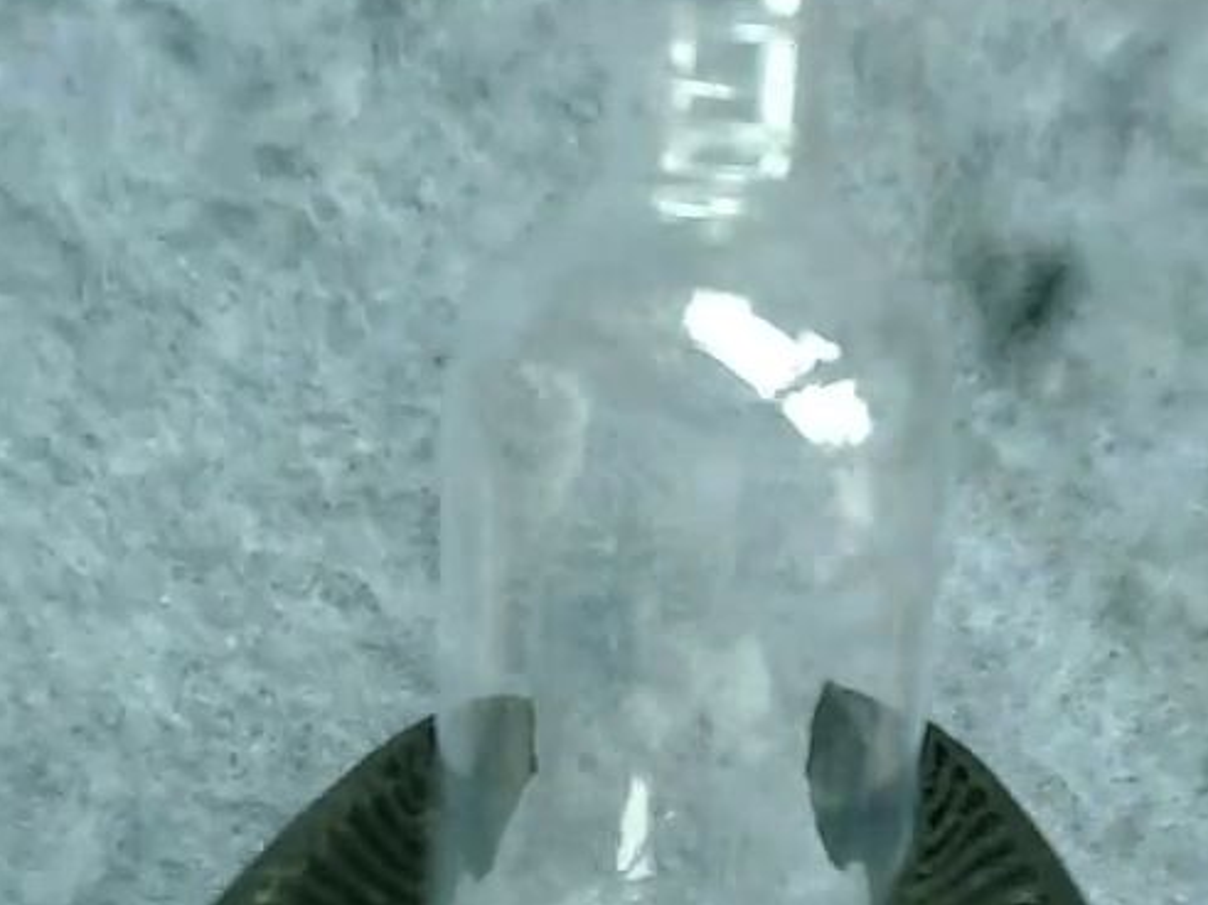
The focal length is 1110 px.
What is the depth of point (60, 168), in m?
0.131
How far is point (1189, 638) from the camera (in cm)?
14.8
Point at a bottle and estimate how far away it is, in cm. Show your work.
Pixel: (611, 466)
Edge pixels: (443, 514), (935, 519)
Size in pixels = sqrt((935 - 443)^2 + (519 - 514)^2) = 492 px
Actual size: about 6.4 cm
Distance from the camera = focal length * actual size / size in pixels = 1110 * 6.4 / 492 = 14.4 cm
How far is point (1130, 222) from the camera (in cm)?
13.8
